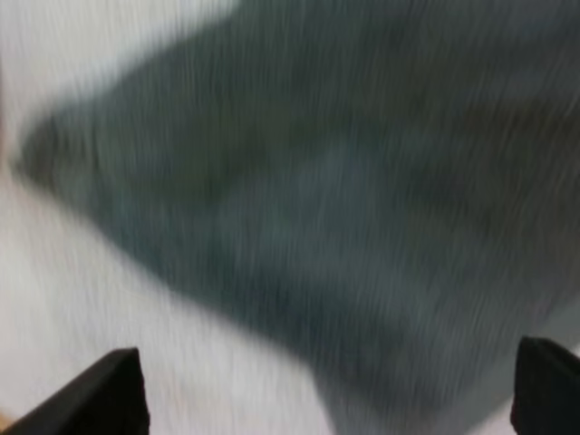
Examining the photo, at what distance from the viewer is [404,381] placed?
252 millimetres

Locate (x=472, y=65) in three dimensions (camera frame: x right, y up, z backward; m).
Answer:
(0.064, 0.059, -0.203)

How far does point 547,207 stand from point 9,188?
33.5 centimetres

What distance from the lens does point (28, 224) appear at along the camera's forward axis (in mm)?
373

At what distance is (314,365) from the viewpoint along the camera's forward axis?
0.28 metres

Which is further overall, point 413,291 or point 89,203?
point 89,203

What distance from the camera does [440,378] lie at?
243mm

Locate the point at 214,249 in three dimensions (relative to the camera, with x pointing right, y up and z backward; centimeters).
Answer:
(-4.4, -1.3, -29.2)

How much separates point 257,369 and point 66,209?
0.16 metres

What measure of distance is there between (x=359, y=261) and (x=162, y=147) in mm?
123

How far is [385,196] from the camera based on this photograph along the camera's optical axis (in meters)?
0.23

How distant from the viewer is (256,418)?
1.006ft

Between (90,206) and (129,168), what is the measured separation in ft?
0.15

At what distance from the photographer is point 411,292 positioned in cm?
23.9

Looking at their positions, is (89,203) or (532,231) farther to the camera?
(89,203)

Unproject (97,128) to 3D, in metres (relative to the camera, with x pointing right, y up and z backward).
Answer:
(-0.113, 0.056, -0.315)

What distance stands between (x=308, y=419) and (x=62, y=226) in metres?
0.20

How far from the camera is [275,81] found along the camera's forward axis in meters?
0.25

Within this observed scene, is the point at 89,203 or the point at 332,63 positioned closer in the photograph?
the point at 332,63

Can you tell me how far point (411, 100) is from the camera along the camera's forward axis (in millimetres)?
217

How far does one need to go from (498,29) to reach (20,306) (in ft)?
1.19
